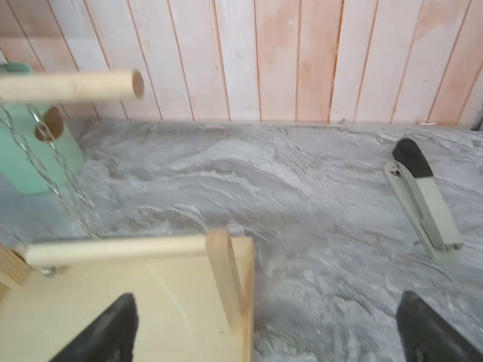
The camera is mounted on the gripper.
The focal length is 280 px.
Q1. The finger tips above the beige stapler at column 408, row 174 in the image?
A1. no

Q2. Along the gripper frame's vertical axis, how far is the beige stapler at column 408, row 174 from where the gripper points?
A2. 114 millimeters down

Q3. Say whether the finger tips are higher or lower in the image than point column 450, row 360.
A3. higher

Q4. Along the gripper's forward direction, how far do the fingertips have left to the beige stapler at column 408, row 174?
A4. ~270 millimeters

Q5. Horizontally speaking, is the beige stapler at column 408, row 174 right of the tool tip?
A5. yes

